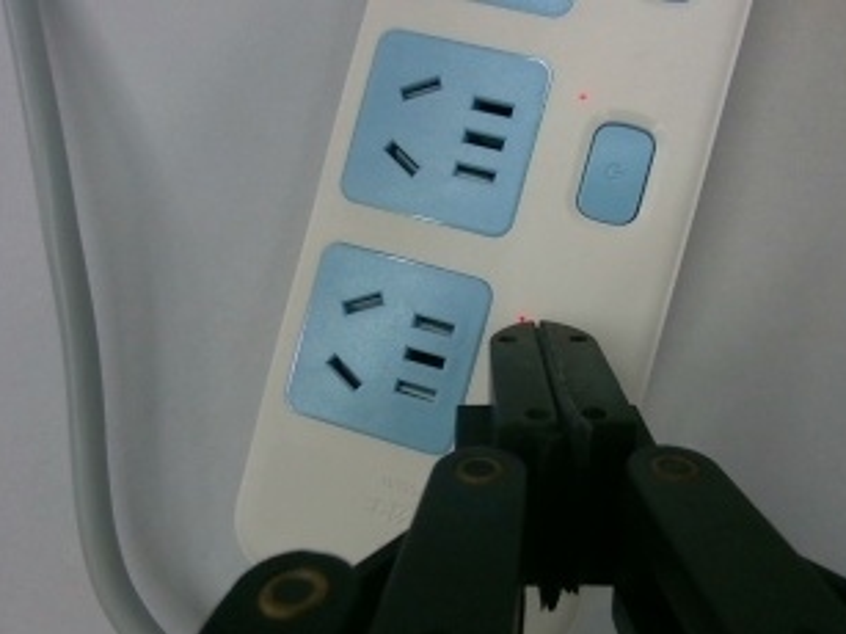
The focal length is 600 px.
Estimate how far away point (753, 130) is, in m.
0.137
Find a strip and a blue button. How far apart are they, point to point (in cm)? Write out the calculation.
Strip: at (679, 208), depth ≈ 11.2 cm
Blue button: at (615, 172), depth ≈ 11.2 cm
Gap across the image ≈ 1.4 cm
Depth gap = 11.2 − 11.2 = 0.0 cm
Total distance = √(gap across the image² + depth gap²) = √(1.4² + 0.0²) = 1.4 cm
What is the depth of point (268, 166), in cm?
15.1
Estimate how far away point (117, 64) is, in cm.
15.7
